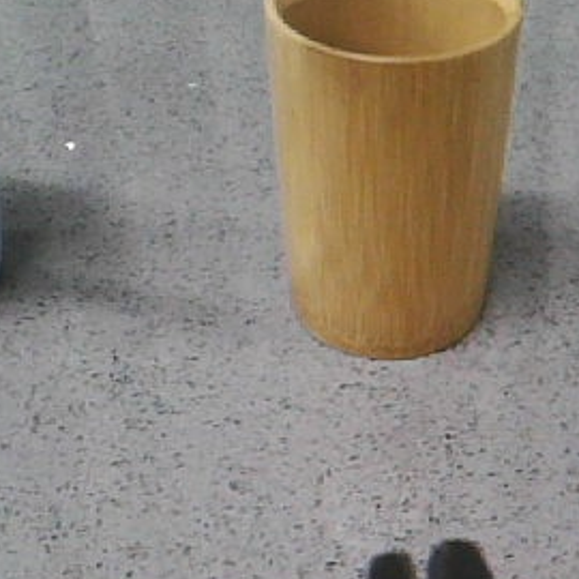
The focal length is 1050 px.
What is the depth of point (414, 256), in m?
0.365
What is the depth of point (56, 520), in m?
0.345
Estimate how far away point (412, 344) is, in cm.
39.7
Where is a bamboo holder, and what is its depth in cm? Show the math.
Pixel: (393, 37)
Opposite edges: (279, 151), (505, 151)
Span in pixels = 505 - 279 = 226 px
Actual span: about 7.6 cm
Depth = focal length * actual span / span in pixels = 1050 * 7.6 / 226 = 35.3 cm
